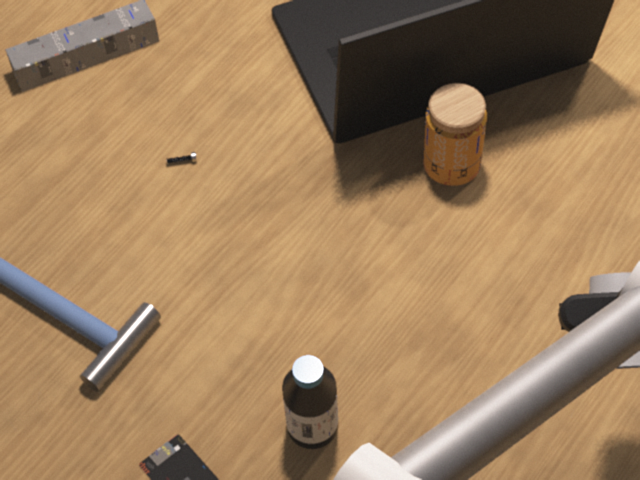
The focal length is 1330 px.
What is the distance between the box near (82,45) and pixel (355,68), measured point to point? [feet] 1.3 feet.
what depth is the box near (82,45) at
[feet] 5.5 feet.
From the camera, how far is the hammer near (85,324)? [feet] 4.8 feet.
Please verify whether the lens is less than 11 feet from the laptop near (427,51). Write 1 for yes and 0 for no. 1
